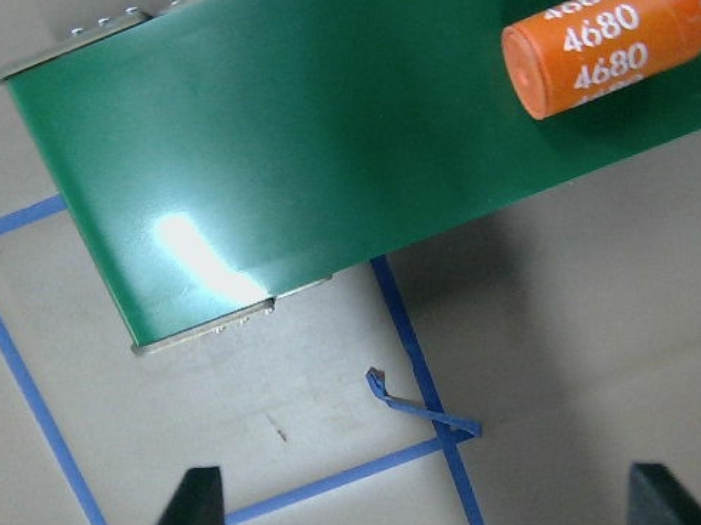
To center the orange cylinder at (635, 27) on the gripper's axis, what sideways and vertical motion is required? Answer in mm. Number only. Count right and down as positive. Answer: [102, -134]
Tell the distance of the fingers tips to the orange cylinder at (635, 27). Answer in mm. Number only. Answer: 224
